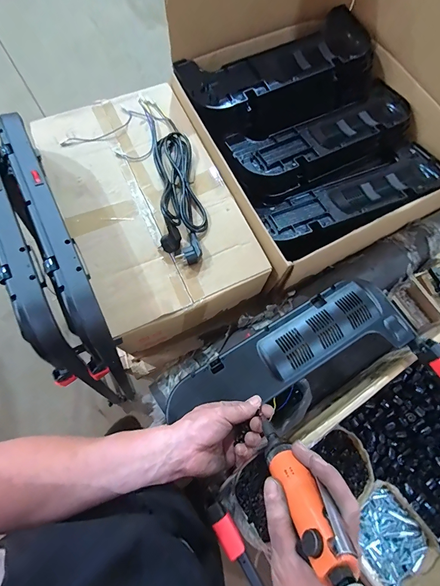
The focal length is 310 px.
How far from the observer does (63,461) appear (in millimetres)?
374

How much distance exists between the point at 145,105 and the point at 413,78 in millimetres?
665

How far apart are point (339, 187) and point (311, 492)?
650 mm

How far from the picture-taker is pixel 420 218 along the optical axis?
746 millimetres

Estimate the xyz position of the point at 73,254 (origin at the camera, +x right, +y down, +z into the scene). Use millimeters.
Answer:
(-221, -58, 465)

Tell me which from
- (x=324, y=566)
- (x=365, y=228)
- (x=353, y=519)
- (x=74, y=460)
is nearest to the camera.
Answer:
(x=324, y=566)

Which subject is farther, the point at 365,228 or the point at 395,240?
the point at 395,240

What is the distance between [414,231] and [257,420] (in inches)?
22.93

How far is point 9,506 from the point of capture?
343mm

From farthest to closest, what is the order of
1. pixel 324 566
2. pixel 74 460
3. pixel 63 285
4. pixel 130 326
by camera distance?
pixel 130 326 → pixel 63 285 → pixel 74 460 → pixel 324 566

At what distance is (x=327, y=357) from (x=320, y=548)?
0.34m

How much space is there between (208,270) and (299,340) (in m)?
0.22

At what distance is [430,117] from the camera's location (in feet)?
2.54

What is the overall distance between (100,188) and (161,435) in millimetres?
504

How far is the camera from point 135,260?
1.984 ft

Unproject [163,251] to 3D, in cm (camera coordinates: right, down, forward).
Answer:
(-11.3, -8.4, 61.9)

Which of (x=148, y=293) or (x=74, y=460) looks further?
(x=148, y=293)

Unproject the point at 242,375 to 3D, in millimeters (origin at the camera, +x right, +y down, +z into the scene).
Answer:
(41, 149, 560)

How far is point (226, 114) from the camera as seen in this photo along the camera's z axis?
2.320 ft

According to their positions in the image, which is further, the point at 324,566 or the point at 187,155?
the point at 187,155

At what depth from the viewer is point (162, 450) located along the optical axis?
15.82 inches

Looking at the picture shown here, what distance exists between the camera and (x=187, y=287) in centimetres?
58.9

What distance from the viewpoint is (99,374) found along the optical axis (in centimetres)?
61.1
